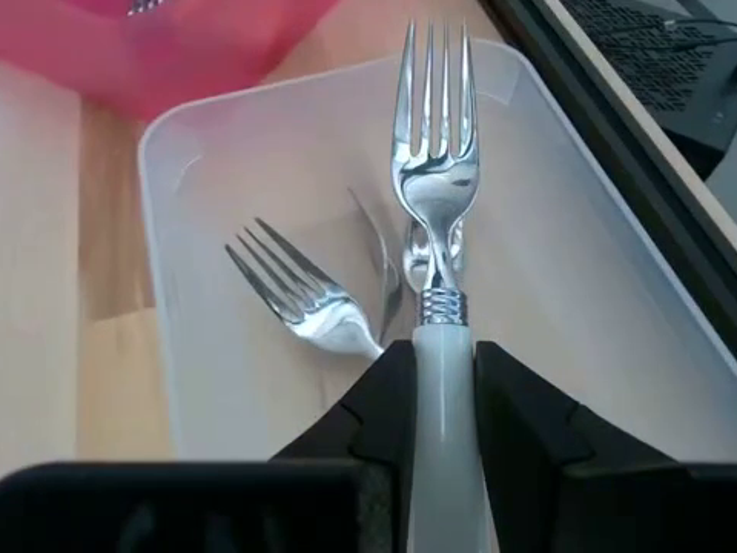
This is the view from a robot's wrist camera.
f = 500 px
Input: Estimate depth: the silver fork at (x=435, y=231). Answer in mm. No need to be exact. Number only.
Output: 103
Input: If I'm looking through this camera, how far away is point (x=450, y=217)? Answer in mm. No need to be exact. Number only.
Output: 105
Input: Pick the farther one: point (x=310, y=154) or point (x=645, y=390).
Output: point (x=310, y=154)
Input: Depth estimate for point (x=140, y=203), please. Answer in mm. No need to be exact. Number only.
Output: 231
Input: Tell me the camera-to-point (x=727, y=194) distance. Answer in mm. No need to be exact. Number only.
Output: 1248
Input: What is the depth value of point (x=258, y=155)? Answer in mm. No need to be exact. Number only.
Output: 234
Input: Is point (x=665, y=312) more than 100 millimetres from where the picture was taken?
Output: yes
